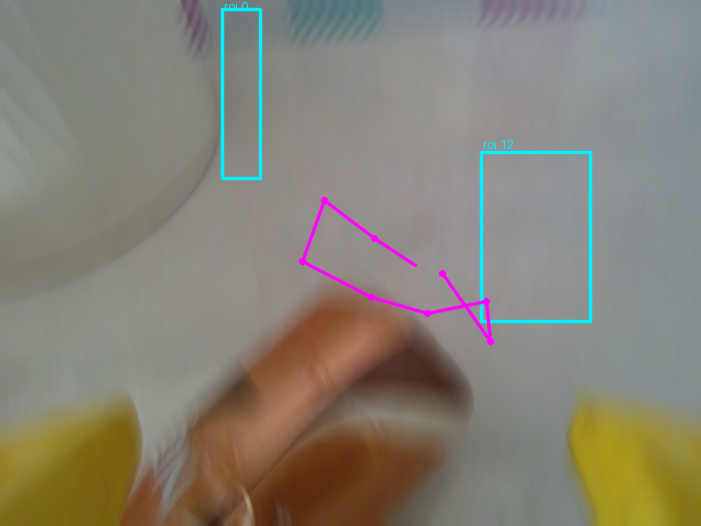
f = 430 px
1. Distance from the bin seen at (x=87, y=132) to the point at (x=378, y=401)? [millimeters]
186 millimeters.
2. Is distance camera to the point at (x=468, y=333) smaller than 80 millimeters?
No.
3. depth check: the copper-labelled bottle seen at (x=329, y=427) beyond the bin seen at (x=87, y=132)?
No.
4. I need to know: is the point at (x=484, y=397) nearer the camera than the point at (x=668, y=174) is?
Yes.
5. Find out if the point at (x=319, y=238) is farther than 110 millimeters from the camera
Yes.
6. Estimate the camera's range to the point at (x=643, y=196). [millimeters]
212 millimeters.
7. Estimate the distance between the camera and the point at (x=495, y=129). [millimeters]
262 millimeters.
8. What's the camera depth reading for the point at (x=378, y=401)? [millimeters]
106 millimeters.
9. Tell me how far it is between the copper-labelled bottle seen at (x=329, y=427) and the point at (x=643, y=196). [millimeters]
200 millimeters.
